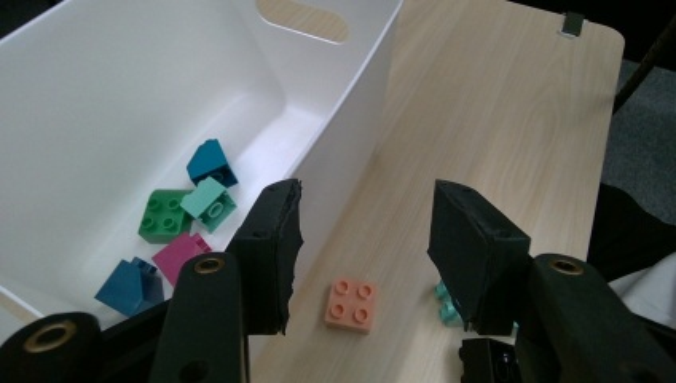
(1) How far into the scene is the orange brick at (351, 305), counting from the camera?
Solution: 236 millimeters
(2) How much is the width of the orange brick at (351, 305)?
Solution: 31 millimeters
